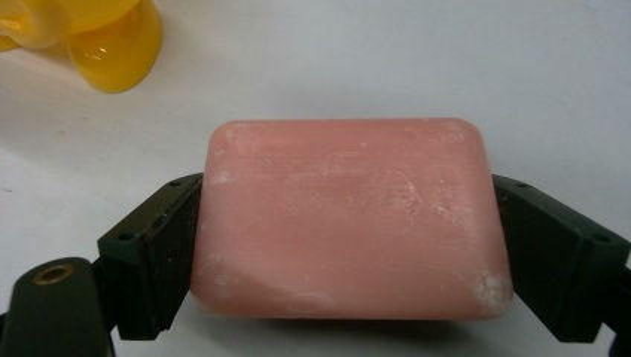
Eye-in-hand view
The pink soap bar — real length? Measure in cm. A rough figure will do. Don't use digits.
seven centimetres

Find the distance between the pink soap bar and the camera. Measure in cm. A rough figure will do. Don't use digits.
seven centimetres

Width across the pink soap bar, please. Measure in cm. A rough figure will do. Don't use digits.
five centimetres

